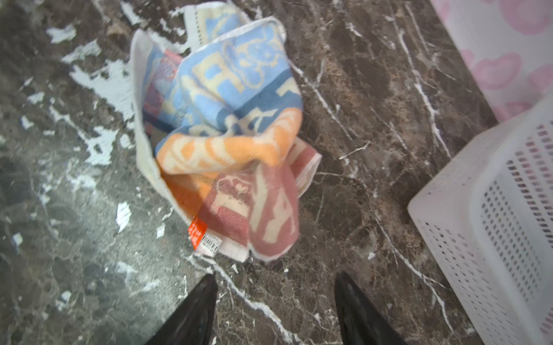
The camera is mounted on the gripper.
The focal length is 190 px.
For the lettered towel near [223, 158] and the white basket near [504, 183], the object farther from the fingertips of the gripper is the white basket.
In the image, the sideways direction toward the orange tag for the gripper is left.
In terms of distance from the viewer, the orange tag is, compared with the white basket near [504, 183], closer.
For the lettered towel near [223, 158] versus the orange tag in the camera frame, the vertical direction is up.
